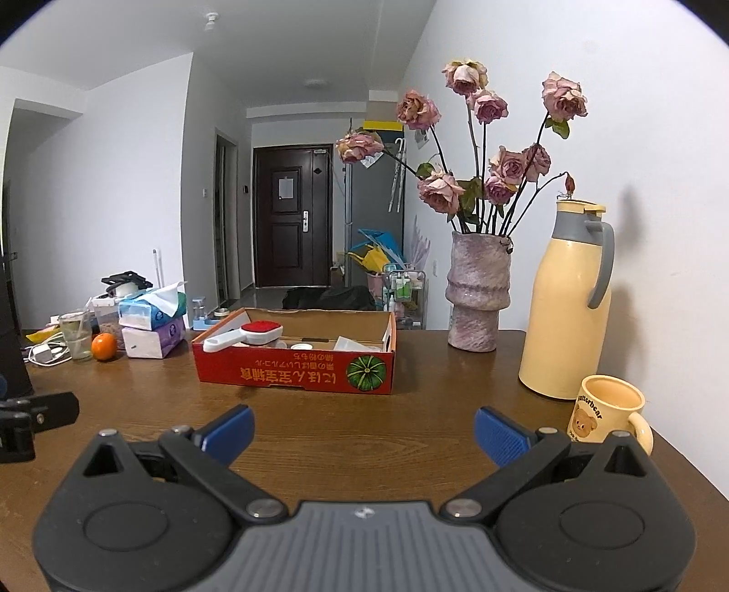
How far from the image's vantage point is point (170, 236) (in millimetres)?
2587

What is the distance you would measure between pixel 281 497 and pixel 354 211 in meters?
3.103

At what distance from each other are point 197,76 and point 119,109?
847mm

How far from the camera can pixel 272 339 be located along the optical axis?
61.7cm

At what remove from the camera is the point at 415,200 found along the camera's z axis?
260.2cm

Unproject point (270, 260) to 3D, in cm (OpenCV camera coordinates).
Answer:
(-144.8, -103.8, 492.6)

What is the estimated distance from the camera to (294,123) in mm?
4262

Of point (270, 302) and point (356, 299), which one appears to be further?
point (270, 302)

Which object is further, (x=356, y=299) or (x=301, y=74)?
(x=301, y=74)

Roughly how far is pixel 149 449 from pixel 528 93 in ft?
3.884

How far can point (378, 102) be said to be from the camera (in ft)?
11.001

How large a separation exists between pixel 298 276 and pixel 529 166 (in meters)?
4.757

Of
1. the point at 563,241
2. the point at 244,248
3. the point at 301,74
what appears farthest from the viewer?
the point at 244,248

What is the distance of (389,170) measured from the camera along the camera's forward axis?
3.012 meters

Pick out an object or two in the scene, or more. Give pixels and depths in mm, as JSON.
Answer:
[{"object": "mug", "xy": [608, 412], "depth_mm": 320}, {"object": "brush", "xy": [243, 336], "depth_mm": 550}, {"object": "box", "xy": [294, 371], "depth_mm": 517}, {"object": "yellow thermos", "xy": [567, 305], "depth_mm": 452}]

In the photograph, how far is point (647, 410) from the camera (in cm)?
44.7

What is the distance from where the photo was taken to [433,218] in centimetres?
207.1

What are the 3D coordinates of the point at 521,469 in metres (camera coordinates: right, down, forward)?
(0.036, 0.033, 0.068)
